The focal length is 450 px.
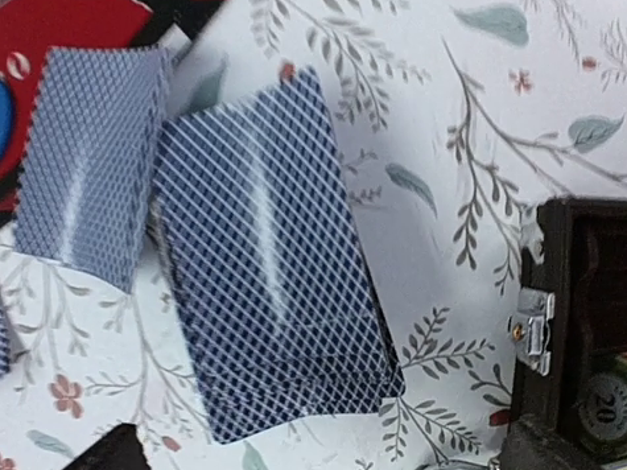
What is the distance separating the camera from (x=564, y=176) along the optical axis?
0.159 m

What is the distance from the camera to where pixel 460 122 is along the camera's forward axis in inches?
6.25

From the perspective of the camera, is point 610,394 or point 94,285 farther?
point 94,285

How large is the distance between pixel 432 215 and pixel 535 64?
78mm

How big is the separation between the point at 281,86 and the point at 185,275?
0.211 feet

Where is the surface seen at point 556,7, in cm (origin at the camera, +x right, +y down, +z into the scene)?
(10.6, -9.8, 15.9)

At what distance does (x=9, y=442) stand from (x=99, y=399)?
0.061 m

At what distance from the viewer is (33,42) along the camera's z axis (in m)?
0.157

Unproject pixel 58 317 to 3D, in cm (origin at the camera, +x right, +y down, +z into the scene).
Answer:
(-10.2, 3.4, 16.0)

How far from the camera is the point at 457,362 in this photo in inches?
6.24

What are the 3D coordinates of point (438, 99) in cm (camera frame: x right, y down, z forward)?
(4.7, -5.0, 15.9)

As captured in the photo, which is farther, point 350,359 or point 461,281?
point 461,281

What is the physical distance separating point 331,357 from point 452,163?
0.082m

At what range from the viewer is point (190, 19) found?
0.515ft

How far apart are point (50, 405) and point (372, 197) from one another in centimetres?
15.8

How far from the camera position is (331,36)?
0.159 metres

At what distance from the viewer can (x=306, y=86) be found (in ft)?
0.412

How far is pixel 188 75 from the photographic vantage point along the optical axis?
0.159 meters

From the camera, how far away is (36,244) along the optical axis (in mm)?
158

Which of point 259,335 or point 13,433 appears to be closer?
point 259,335
